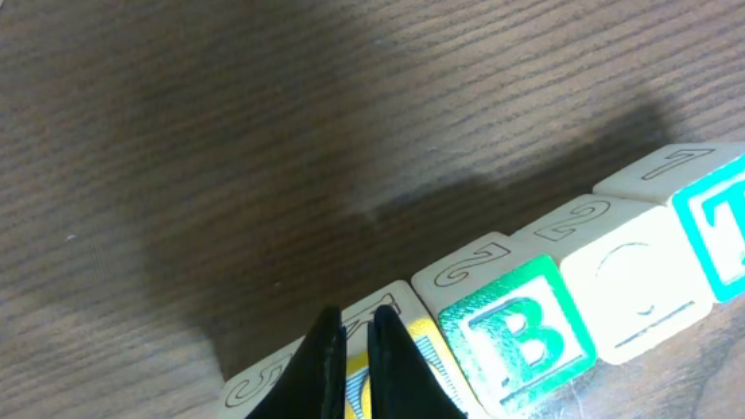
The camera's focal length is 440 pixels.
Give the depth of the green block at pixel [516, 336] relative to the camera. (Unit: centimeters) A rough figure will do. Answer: 10cm
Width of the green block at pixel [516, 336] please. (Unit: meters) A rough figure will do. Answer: 0.03m
